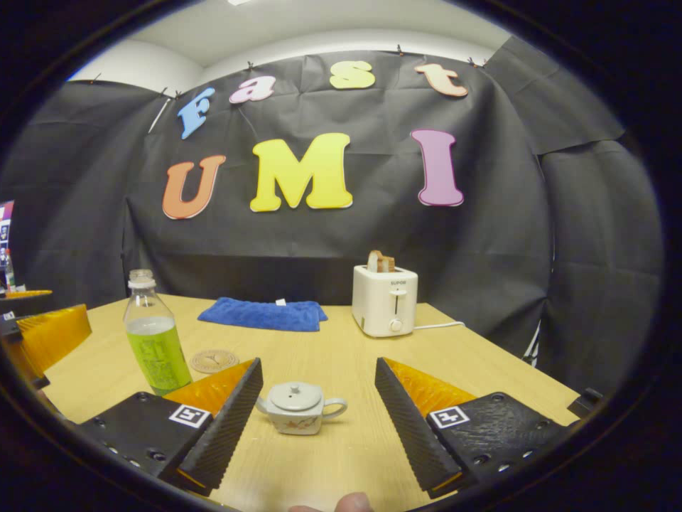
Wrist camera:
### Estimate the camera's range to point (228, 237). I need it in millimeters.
723 millimeters or so.

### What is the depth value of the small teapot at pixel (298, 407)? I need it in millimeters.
I'd estimate 162 millimeters.

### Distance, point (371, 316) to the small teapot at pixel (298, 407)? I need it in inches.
Roughly 13.3 inches in a straight line.

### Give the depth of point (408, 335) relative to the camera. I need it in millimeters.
Looks like 492 millimeters.

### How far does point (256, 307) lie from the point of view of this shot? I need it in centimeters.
The camera is 61.5 centimeters from point (256, 307).

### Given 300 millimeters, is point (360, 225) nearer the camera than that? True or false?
false

